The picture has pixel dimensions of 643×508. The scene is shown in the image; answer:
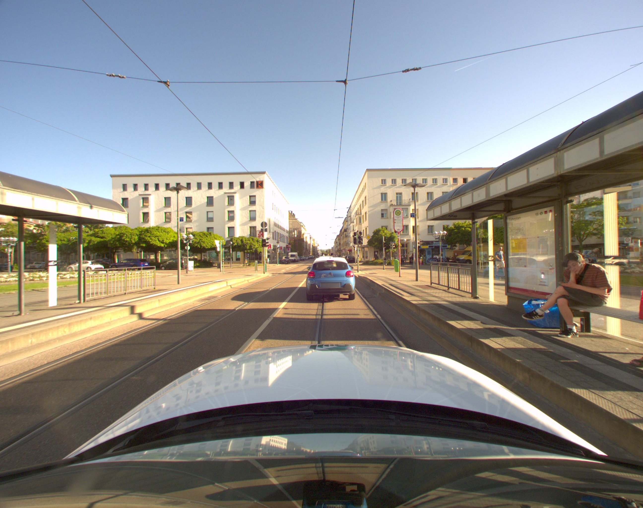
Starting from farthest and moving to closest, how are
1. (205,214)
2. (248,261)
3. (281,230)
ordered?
(281,230) > (205,214) > (248,261)

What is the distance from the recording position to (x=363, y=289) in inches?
416

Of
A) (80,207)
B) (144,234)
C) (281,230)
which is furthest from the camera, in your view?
(281,230)

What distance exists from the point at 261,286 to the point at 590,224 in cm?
7426

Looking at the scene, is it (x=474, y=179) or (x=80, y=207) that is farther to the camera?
(x=80, y=207)

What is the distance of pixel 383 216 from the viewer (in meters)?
51.1

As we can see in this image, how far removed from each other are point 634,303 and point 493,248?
136 inches

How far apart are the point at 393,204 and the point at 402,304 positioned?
42.3 m

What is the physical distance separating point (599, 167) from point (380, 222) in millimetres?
43825

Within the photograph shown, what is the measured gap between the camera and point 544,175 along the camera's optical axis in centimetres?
317

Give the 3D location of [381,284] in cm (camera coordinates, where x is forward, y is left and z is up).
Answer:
(944, -217, -124)

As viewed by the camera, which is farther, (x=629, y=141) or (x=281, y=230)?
(x=281, y=230)

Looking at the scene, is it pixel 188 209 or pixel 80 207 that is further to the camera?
pixel 188 209

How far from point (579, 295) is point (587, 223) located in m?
73.3

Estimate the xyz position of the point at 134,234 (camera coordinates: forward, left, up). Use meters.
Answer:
(34.29, 27.30, 2.56)

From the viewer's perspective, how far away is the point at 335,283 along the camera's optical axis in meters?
7.81

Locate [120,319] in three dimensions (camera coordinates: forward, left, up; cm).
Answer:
(555, 475, -152)

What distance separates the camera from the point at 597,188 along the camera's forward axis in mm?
3728

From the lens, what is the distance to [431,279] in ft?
32.0

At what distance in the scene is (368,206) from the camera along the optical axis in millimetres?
46834

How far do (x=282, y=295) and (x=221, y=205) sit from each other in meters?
43.5

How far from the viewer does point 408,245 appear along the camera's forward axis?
46.9m

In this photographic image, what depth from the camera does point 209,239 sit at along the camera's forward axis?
121 feet
